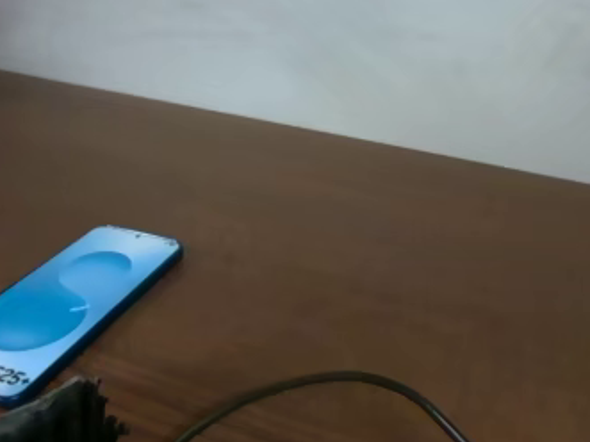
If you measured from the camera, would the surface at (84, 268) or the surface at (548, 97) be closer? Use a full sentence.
Weighing the surface at (84, 268) against the surface at (548, 97) for camera distance, the nearer is the surface at (84, 268).
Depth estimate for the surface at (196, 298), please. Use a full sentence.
From the lens, the surface at (196, 298) is about 40.1 centimetres away.
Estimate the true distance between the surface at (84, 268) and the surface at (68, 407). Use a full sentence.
The surface at (84, 268) and the surface at (68, 407) sit about 34.1 centimetres from each other.
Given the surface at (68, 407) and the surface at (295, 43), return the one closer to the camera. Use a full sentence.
Of the surface at (68, 407) and the surface at (295, 43), the shallower in depth is the surface at (68, 407).
